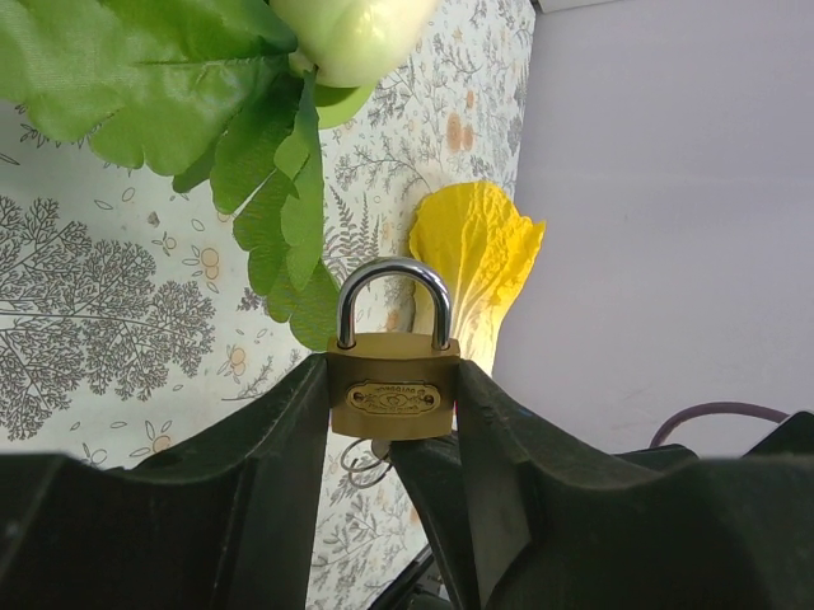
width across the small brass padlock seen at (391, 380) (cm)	4
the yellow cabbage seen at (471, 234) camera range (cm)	41
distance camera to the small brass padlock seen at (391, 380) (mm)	133
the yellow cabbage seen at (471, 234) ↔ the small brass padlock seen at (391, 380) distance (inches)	12
